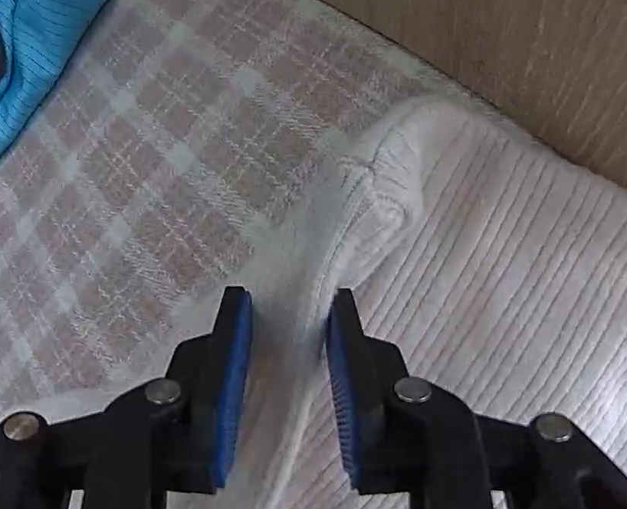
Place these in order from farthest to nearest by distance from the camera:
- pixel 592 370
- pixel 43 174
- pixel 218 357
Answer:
pixel 43 174, pixel 592 370, pixel 218 357

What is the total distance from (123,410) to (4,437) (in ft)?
0.075

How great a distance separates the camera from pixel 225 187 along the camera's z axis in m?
0.160

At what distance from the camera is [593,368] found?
119mm

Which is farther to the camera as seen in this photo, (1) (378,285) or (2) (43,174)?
(2) (43,174)

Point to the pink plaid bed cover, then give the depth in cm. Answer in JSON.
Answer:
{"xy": [147, 143], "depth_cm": 17.2}

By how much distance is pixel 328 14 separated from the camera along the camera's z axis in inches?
6.27

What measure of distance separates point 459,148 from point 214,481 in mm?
119

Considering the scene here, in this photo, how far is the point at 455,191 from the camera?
0.142m

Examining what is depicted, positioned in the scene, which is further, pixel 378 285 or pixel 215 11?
pixel 215 11

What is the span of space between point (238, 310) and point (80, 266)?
97 mm

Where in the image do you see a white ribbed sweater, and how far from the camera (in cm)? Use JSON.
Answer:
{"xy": [553, 281], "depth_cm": 12.9}

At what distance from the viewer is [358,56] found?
0.154 meters

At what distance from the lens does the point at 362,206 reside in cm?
13.2

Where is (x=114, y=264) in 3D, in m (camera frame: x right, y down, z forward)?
(-0.075, 0.006, 0.168)

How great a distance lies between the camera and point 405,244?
142 mm

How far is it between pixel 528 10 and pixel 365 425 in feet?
0.391

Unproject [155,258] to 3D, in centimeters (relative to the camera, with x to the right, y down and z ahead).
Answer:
(-5.6, 0.2, 16.3)

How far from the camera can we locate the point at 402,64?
0.488ft
